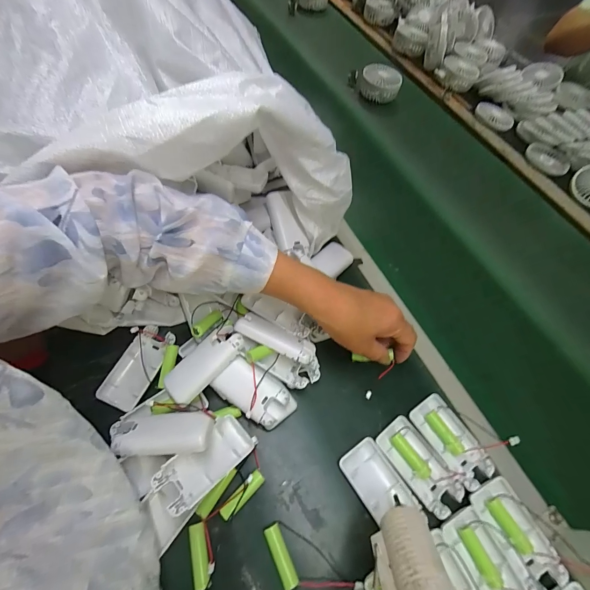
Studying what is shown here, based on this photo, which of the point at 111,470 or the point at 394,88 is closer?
the point at 111,470

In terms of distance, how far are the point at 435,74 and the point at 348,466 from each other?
87.3cm

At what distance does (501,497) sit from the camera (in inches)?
12.89

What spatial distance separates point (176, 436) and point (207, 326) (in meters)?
0.124

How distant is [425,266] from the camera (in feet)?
1.490

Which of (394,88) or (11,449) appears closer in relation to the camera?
(11,449)

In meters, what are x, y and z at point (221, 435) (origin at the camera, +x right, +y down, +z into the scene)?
(-0.077, 0.149, 0.336)

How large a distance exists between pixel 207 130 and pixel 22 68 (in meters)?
0.188

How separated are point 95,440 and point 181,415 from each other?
0.107 meters

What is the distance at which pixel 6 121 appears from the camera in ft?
0.931

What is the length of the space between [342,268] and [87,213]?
313mm

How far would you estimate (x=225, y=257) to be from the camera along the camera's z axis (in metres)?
0.291

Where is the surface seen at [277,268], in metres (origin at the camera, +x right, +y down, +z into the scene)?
(-0.017, -0.026, 0.307)

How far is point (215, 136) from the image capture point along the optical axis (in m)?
0.286

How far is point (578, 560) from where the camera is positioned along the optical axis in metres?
0.286

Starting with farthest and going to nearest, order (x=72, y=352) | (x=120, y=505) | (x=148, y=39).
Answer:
(x=72, y=352) > (x=148, y=39) > (x=120, y=505)

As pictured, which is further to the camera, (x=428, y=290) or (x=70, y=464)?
(x=428, y=290)

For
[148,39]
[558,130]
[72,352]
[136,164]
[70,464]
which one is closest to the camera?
[70,464]

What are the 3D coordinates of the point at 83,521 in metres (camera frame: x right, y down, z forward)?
(-0.147, 0.158, 0.221)

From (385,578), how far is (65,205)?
0.362 m

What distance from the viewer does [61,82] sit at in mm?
297

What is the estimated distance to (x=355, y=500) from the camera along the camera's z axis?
32.8 cm

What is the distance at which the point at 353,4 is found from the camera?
3.084ft
